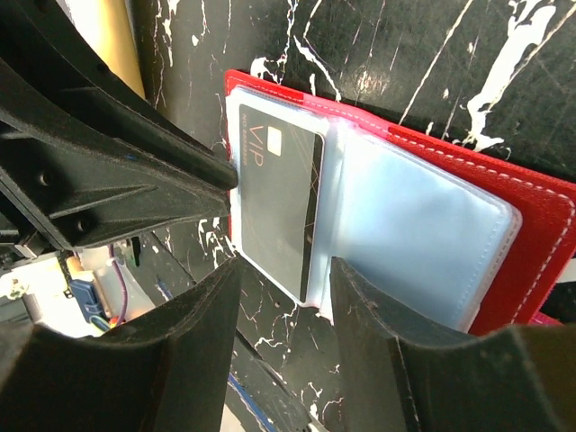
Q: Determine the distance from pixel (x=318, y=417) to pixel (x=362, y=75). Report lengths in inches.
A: 8.3 inches
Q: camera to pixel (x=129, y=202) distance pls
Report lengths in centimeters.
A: 16.9 centimeters
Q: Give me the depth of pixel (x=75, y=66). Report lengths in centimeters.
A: 14.6 centimeters
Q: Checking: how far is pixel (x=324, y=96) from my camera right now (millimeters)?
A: 140 millimeters
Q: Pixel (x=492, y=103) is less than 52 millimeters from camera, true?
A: no
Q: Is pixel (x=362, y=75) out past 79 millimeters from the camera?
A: yes
